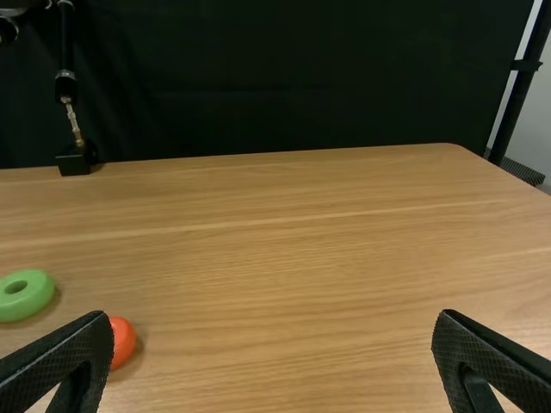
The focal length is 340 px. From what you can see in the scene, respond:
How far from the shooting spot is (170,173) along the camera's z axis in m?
0.551

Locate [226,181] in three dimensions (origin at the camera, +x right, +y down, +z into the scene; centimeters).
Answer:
(-6.7, -4.0, 52.0)

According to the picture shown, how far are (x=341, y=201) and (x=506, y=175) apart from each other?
11.48 inches

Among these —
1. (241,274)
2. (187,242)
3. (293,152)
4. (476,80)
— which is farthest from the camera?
(476,80)

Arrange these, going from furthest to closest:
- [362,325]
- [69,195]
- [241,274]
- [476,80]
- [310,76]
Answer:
1. [476,80]
2. [310,76]
3. [69,195]
4. [241,274]
5. [362,325]

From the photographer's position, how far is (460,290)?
0.316 meters

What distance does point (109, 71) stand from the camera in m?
0.620

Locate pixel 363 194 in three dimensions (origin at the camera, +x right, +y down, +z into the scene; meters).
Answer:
(0.134, -0.019, 0.479)

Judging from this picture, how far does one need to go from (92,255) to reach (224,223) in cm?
15.3

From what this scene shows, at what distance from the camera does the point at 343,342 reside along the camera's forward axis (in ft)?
0.884

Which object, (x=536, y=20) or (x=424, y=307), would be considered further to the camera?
(x=536, y=20)

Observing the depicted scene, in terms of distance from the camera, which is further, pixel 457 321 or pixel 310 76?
pixel 310 76

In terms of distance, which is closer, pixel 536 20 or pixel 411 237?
pixel 411 237

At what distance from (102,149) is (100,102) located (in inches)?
3.76

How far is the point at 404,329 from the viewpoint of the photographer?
0.279 metres

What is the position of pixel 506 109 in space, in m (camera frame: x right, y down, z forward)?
(0.563, -0.235, 0.786)

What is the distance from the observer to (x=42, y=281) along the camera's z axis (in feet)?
1.001

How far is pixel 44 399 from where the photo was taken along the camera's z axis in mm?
231

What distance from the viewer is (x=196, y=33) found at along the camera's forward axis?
605mm

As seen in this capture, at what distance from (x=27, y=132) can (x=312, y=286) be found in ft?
2.105

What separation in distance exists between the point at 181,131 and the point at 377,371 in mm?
588

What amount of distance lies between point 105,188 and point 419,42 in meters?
0.646

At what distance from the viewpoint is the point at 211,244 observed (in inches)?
15.07
